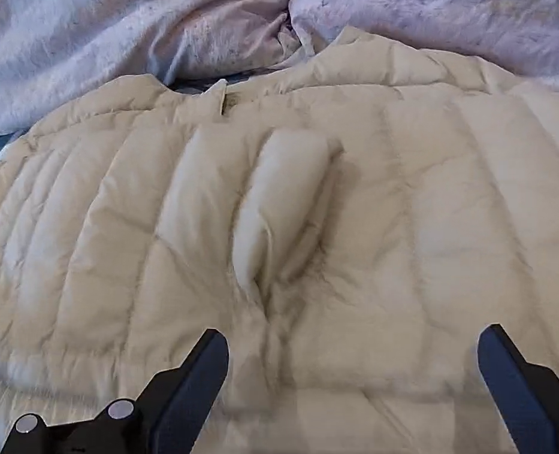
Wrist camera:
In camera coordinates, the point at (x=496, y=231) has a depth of 5.4 inches.
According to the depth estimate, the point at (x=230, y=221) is 6.1 inches from the camera.
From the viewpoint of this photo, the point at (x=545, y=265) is 4.7 inches away.
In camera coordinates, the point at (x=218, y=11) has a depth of 11.5 inches.
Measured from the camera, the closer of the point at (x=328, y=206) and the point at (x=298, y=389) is the point at (x=298, y=389).
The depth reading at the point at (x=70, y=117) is 11.6 inches.
